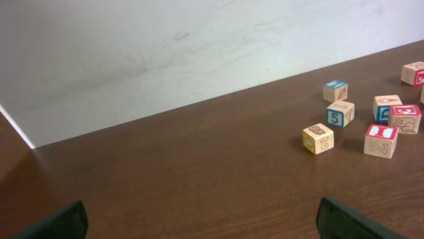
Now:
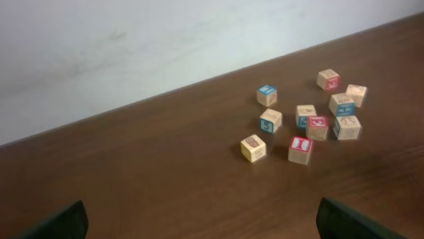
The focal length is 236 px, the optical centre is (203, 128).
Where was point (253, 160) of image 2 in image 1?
[317, 151]
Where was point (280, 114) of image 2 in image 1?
[352, 105]
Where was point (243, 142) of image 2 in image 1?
[305, 130]
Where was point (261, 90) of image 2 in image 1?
[328, 85]
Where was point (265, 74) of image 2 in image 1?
[334, 75]
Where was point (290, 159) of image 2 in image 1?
[366, 152]
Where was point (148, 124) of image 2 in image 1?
[204, 120]
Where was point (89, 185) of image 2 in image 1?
[141, 168]
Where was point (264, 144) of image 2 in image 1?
[332, 132]
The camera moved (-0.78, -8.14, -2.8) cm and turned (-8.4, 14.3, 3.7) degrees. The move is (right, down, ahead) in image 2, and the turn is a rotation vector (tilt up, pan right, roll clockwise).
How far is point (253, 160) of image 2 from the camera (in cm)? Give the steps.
Match in image 1: (317, 151)
Lens distortion: small
Without the rotation = (317, 151) rotated by (8.4, -14.3, -3.7) degrees = (251, 111)
Disparity in y = 111 - 160 = -49 px
Pixels from centre = 111 - 128 = -17 px
Depth = (focal length * move down - pixels from centre * move ahead) / disparity = (236 * (-8.14) - (-17) * (-2.8)) / (-49) = (-1921.04 - 47.6) / (-49) = -1968.64 / (-49) = 40.2 cm
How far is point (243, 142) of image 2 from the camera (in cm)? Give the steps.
Match in image 1: (305, 130)
Lens distortion: small
Without the rotation = (305, 130) rotated by (8.4, -14.3, -3.7) degrees = (240, 92)
Disparity in y = 92 - 142 = -50 px
Pixels from centre = 92 - 128 = -36 px
Depth = (focal length * move down - pixels from centre * move ahead) / disparity = (236 * (-8.14) - (-36) * (-2.8)) / (-50) = (-1921.04 - 100.8) / (-50) = -2021.84 / (-50) = 40.4 cm
